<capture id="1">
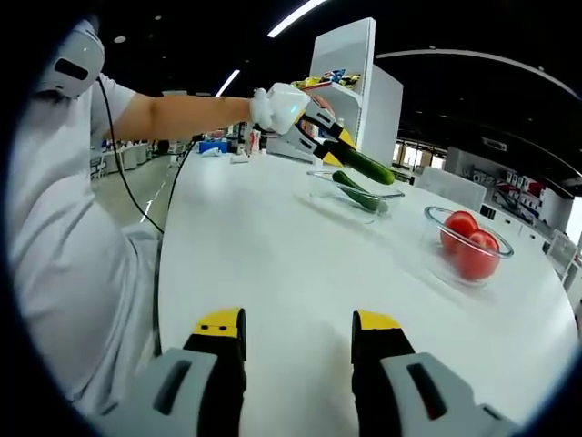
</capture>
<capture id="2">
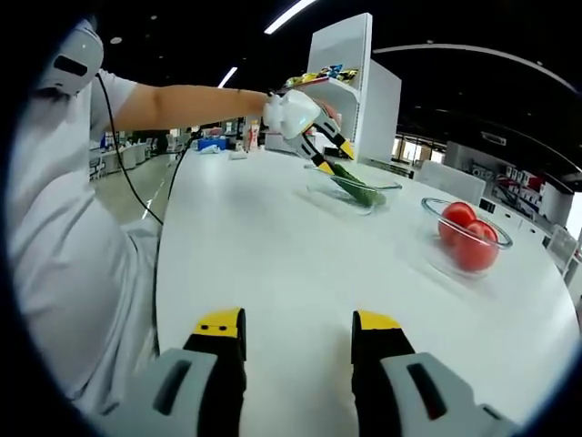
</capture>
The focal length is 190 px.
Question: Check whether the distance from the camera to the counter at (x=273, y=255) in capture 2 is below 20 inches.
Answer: Yes.

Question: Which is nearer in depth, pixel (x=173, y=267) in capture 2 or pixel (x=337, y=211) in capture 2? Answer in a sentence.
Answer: Pixel (x=173, y=267) in capture 2 is in front.

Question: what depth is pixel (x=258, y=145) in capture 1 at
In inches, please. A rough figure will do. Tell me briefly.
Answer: 53 inches.

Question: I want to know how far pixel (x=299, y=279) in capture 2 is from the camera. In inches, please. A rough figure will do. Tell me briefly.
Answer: Maybe 7 inches.

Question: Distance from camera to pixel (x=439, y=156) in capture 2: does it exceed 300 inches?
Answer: No.

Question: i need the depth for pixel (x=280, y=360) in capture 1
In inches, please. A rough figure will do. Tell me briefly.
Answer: Close to 4 inches.

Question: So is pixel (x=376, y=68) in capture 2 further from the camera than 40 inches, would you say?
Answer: Yes.

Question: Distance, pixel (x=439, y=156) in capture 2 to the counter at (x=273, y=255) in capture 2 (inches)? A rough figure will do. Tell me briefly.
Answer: Somewhere around 247 inches.

